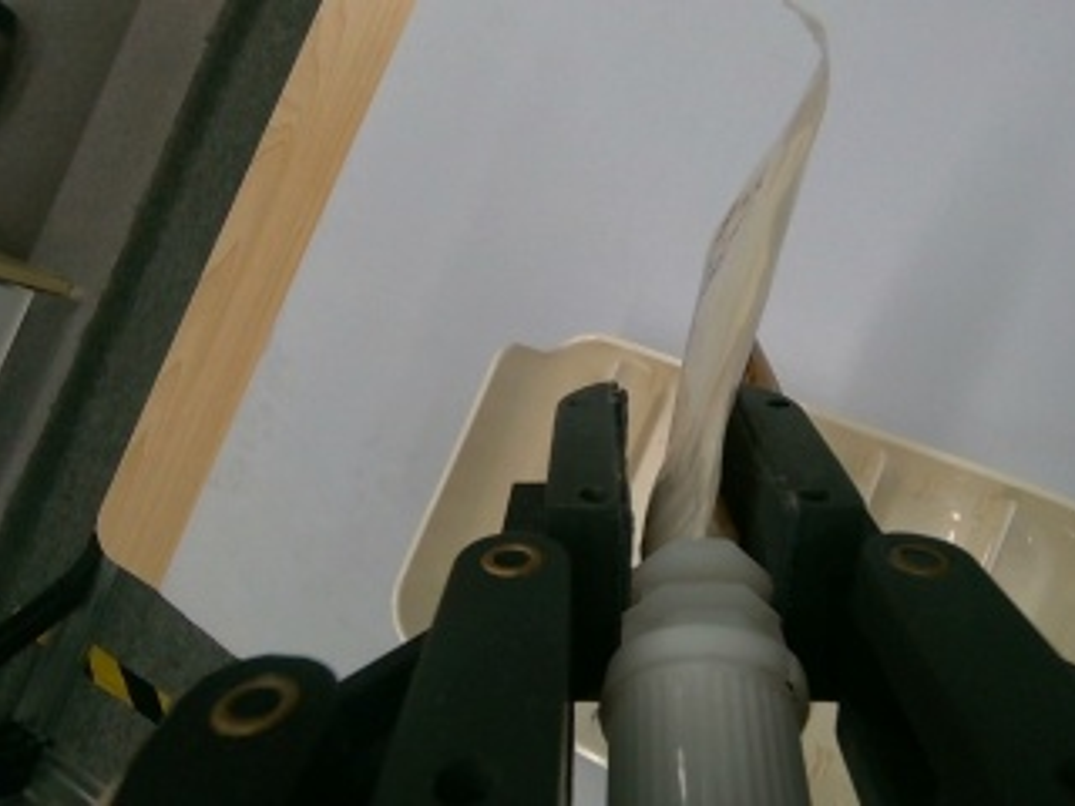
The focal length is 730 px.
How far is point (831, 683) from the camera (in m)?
0.082
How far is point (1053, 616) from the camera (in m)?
0.278
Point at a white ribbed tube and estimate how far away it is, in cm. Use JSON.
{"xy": [703, 686], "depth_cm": 6.8}
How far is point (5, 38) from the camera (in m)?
1.445
